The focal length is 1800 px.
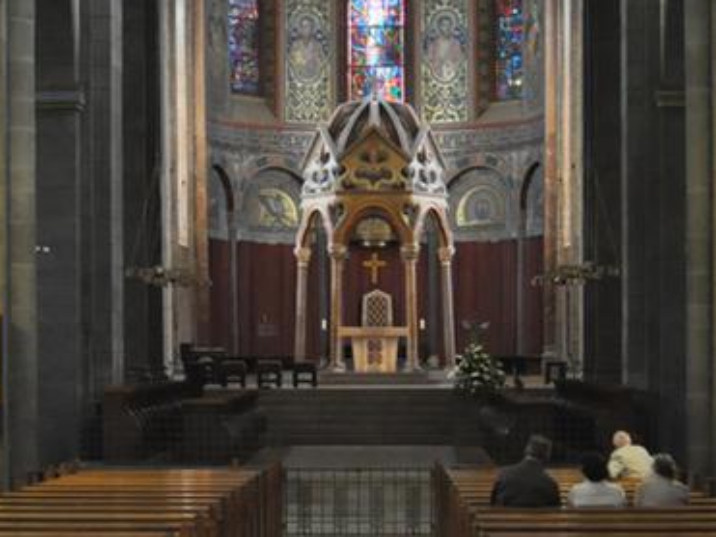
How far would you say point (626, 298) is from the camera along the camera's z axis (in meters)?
26.2

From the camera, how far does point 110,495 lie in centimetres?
1450

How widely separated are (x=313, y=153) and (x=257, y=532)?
25.1 metres

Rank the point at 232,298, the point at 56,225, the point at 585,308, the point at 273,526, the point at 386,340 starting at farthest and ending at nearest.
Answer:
the point at 232,298 → the point at 386,340 → the point at 585,308 → the point at 56,225 → the point at 273,526

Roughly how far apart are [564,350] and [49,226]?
62.1ft

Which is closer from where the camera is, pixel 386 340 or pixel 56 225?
pixel 56 225

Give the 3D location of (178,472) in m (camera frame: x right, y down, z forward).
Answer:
(-1.93, 2.19, 19.24)

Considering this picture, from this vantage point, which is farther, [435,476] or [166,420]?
[166,420]

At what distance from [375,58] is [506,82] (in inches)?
139

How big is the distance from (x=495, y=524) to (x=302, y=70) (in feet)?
122

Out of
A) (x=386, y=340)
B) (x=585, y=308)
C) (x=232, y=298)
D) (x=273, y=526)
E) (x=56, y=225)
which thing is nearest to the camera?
(x=273, y=526)

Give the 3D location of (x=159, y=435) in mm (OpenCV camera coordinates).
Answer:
(-2930, 2460, 26387)

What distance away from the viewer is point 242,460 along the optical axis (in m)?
25.6

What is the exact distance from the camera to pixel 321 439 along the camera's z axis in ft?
102

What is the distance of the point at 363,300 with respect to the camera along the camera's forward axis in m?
40.9

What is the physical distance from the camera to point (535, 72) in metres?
46.1

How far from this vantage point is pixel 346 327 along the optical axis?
4114 cm

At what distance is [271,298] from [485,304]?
18.3 ft

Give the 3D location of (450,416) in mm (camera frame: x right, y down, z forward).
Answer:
(1593, 2545, 31062)

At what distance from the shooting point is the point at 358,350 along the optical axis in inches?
1557

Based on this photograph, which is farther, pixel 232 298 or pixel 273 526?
pixel 232 298

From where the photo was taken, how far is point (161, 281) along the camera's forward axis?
30348mm

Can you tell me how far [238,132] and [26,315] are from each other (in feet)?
87.2
